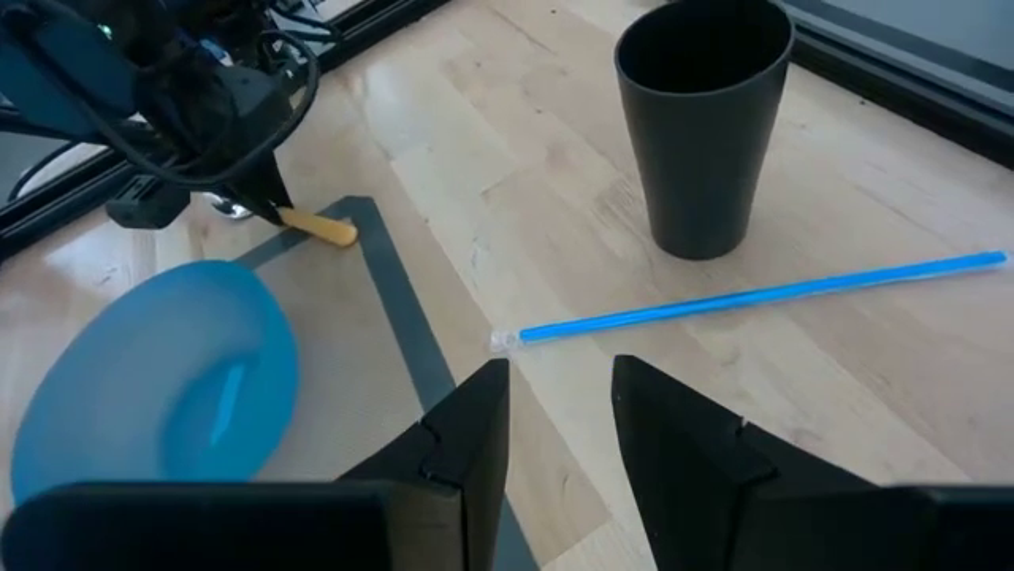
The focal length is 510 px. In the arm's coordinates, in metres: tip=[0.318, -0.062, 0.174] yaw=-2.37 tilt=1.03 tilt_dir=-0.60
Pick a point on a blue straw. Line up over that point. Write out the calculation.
Blue straw: at (984, 260)
Going straight down, the gripper lands at: (647, 537)
Gap right in the picture ≈ 0.190 m
Gap up in the picture ≈ 0.119 m
Picture right, in the arm's axes = (cos(yaw), sin(yaw)) = (cos(-2.37), sin(-2.37)) = (-0.717, -0.697)
Picture up, in the arm's axes = (-sin(yaw), cos(yaw)) = (0.697, -0.717)
Move = gap right × picture right + gap up × picture up = 0.190 × (-0.717, -0.697) + 0.119 × (0.697, -0.717) = (-0.053, -0.218) m
New position = tip + move = (0.318, -0.062) + (-0.053, -0.218) = (0.265, -0.280) m
Length of the move = √((-0.053)² + (-0.218)²) = 0.224 m
Lined up to begin with (within 0.02 m)? 0.224 ≥ 0.02, so no
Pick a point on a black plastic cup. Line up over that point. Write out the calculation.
Black plastic cup: at (702, 53)
Going straight down, the gripper lands at: (647, 537)
Gap right in the picture ≈ 0.072 m
Gap up in the picture ≈ 0.207 m
Picture right, in the arm's axes = (cos(yaw), sin(yaw)) = (cos(-2.37), sin(-2.37)) = (-0.717, -0.697)
Picture up, in the arm's axes = (-sin(yaw), cos(yaw)) = (0.697, -0.717)
Move = gap right × picture right + gap up × picture up = 0.072 × (-0.717, -0.697) + 0.207 × (0.697, -0.717) = (0.093, -0.199) m
New position = tip + move = (0.318, -0.062) + (0.093, -0.199) = (0.411, -0.261) m
Length of the move = √(0.093² + (-0.199)²) = 0.220 m
Lined up to begin with (within 0.02 m)? 0.220 ≥ 0.02, so no
